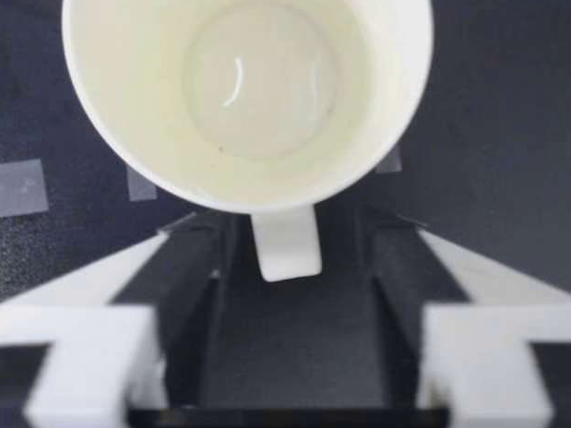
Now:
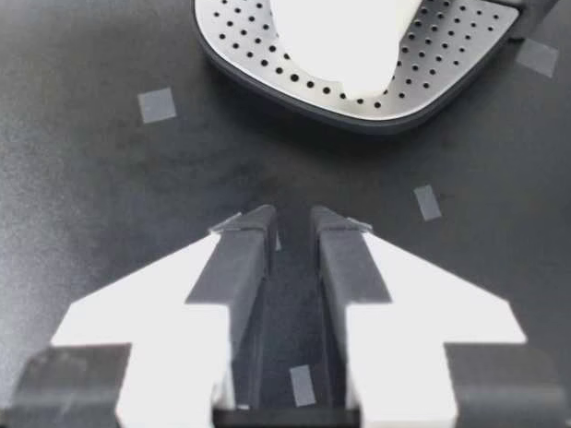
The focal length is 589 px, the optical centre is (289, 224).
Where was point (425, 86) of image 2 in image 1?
out of view
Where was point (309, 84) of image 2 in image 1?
out of view
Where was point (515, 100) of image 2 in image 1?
out of view
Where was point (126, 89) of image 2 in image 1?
out of view
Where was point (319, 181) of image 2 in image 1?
out of view
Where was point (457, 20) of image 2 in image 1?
out of view
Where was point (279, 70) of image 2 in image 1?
out of view
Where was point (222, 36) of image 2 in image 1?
out of view
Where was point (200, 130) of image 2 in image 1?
out of view
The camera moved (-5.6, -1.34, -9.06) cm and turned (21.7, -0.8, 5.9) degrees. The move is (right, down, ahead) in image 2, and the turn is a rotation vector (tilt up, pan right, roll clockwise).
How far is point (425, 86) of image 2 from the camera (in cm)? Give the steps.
Match in image 1: out of view, so can't triangulate
Depth by eye ≈ 31.0 cm
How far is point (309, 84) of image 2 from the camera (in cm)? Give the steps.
Match in image 1: out of view, so can't triangulate
Depth by eye ≈ 30.8 cm
